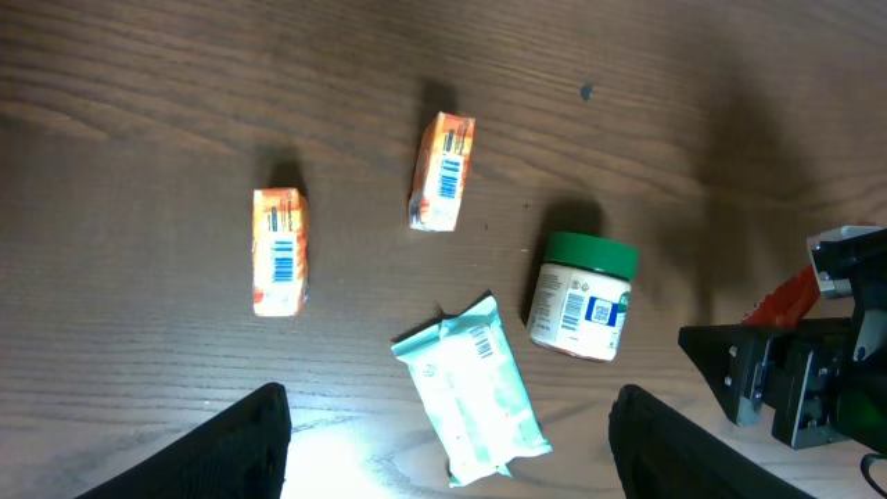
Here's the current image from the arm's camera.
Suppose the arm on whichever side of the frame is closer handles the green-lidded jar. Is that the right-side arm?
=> yes
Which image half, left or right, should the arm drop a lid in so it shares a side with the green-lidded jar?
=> right
